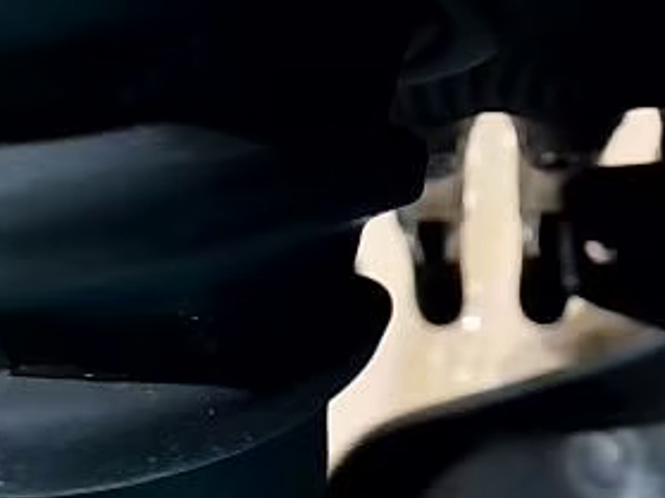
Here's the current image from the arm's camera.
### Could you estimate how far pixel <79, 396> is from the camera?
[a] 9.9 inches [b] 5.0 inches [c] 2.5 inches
c

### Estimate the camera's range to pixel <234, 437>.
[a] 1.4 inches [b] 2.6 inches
b

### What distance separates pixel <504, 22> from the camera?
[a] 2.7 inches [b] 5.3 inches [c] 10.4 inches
a

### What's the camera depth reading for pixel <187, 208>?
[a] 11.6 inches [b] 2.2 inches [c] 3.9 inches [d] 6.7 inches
b

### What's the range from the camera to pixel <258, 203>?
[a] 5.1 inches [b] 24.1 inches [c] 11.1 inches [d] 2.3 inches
d

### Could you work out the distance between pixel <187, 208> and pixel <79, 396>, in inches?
0.8 inches.

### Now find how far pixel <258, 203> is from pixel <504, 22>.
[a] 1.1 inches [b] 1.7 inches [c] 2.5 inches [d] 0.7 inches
a

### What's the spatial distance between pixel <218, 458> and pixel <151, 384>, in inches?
0.4 inches.

